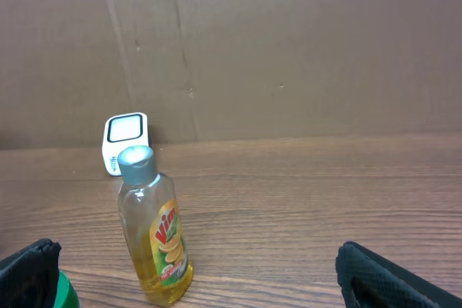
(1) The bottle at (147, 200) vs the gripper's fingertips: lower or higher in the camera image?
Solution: Higher.
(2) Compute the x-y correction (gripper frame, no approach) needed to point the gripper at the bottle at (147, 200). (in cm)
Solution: Left 5.0cm, down 6.6cm.
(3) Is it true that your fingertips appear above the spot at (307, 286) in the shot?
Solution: Yes.
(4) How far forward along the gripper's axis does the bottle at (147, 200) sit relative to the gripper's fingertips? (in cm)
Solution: 12.9cm.
